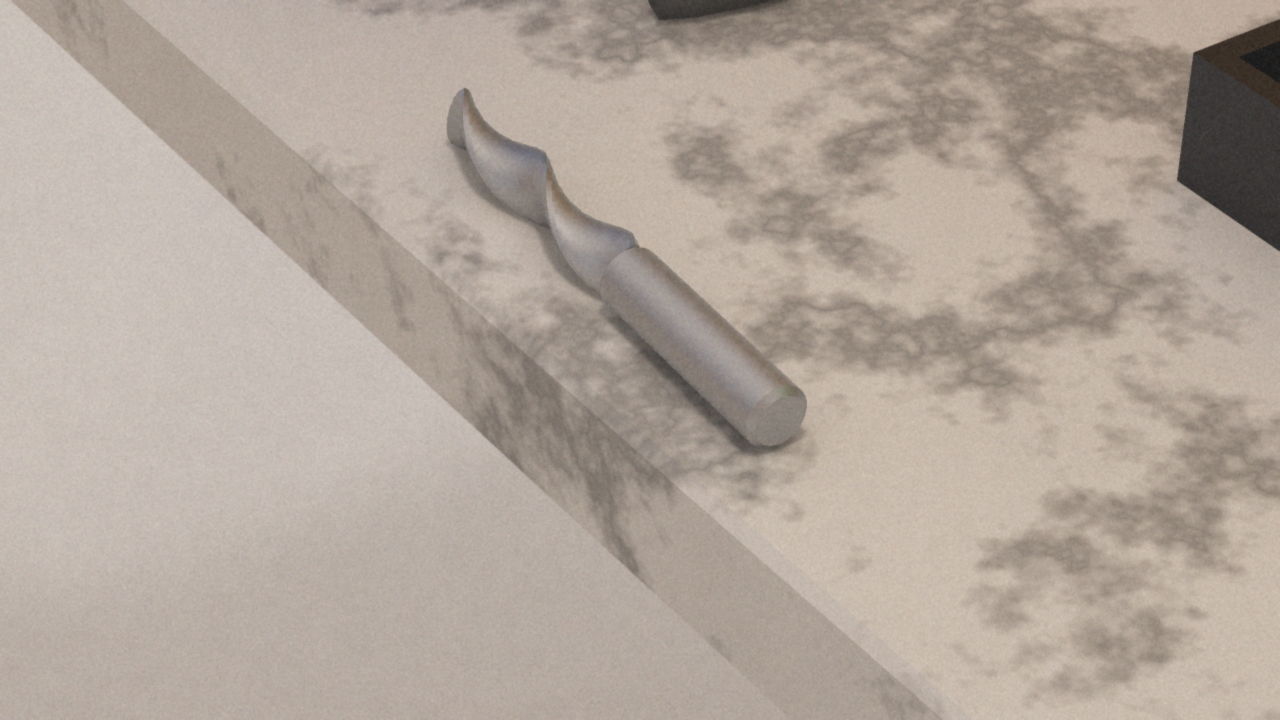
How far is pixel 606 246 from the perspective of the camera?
1.702ft

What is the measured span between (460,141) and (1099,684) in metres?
0.17

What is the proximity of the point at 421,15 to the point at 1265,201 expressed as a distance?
161 millimetres

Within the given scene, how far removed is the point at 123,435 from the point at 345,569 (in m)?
0.16

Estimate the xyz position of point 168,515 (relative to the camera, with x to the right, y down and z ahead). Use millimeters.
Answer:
(-228, 75, 1541)

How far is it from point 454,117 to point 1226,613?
0.17 meters

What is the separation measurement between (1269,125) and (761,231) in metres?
0.09

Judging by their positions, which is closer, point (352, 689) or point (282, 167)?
point (282, 167)

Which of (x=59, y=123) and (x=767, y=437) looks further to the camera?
(x=59, y=123)

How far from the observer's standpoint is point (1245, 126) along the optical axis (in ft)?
1.74

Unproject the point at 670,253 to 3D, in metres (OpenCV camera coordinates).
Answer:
(0.005, -0.018, 0.532)

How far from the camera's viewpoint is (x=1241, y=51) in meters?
0.54

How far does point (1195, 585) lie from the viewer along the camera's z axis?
46.5 centimetres

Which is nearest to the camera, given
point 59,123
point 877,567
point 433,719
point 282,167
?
point 877,567

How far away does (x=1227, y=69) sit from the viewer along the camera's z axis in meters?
0.53

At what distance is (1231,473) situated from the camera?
486 millimetres

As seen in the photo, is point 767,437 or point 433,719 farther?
point 433,719

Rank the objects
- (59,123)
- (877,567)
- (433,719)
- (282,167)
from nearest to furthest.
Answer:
(877,567) < (282,167) < (433,719) < (59,123)

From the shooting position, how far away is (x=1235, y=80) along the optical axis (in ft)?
1.73

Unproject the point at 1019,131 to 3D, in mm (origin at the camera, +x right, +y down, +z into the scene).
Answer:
(67, -40, 562)

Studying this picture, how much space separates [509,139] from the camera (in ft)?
1.79

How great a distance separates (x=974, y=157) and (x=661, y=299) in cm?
8.0

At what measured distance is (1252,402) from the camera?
50.0 centimetres
